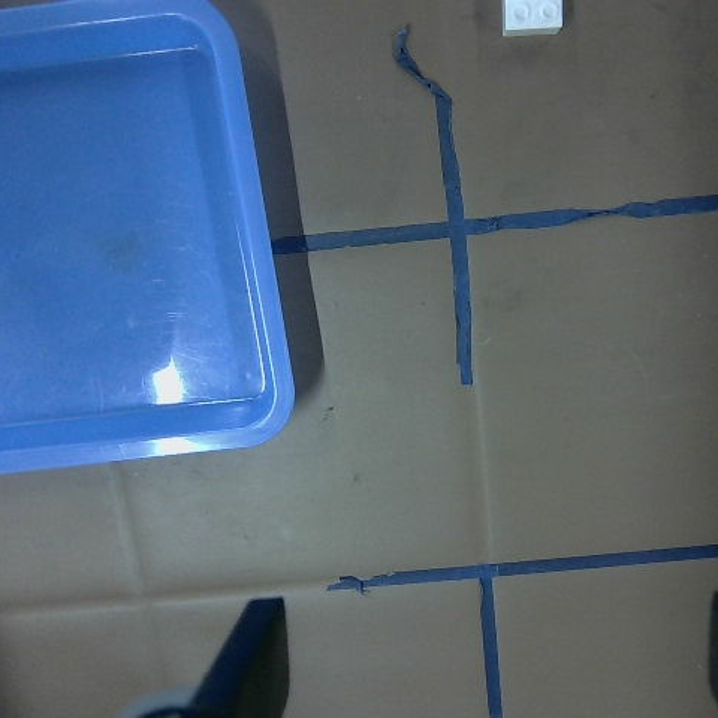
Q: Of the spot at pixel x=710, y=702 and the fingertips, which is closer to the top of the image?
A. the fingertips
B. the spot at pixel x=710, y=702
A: A. the fingertips
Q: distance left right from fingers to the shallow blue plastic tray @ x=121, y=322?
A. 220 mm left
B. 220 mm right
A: A. 220 mm left
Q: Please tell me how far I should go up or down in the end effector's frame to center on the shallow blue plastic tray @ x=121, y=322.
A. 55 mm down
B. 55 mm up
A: B. 55 mm up
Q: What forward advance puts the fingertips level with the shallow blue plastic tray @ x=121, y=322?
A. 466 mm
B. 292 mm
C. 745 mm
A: B. 292 mm
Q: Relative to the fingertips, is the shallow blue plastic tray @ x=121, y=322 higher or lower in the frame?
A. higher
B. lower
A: A. higher
